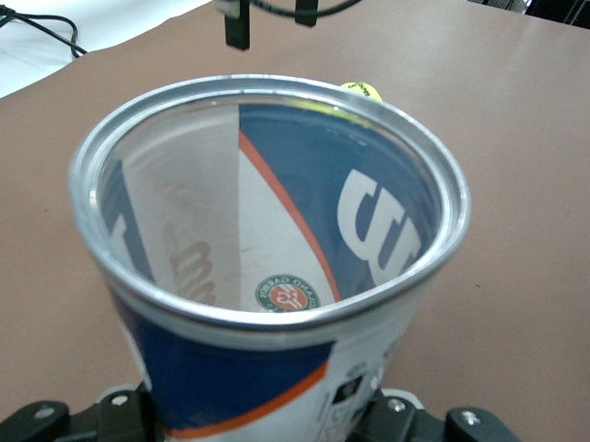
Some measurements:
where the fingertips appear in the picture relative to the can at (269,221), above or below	below
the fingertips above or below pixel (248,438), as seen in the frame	above
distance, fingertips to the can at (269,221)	7 centimeters
